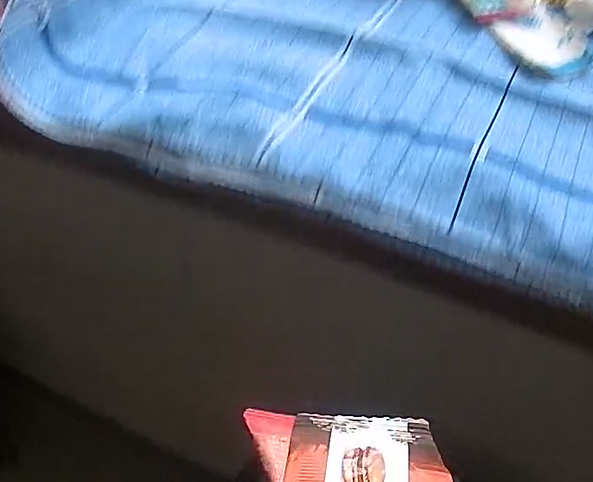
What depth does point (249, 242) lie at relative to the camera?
0.45 metres

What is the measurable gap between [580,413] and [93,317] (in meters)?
0.50

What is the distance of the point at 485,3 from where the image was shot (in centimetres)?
45.9

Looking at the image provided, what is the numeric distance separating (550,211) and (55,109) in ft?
0.99

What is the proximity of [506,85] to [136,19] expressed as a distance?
272 millimetres

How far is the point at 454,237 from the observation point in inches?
12.56

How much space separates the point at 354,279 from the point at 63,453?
69.5 cm

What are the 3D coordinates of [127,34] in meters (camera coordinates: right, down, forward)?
(-0.125, -0.154, 0.450)

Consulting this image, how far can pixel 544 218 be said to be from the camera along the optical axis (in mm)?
315

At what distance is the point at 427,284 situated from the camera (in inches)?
14.68

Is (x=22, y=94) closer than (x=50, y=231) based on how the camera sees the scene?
Yes

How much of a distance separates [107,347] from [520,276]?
1.738 ft

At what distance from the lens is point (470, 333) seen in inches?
16.13

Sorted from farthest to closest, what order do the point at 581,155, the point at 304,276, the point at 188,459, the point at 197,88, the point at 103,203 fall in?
the point at 188,459 > the point at 103,203 > the point at 304,276 > the point at 197,88 > the point at 581,155

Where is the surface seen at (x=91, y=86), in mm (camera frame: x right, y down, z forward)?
(-136, -105, 409)

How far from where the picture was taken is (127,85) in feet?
1.34

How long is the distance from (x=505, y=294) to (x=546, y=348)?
3.46 inches

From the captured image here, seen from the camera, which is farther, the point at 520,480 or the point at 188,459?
the point at 188,459

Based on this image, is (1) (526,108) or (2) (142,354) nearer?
(1) (526,108)

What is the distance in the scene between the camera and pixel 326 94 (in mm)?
392

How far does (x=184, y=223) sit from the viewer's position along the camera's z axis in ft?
1.55

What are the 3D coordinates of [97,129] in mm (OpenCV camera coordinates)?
(-120, -69, 377)

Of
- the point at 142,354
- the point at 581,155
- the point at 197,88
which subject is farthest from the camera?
the point at 142,354
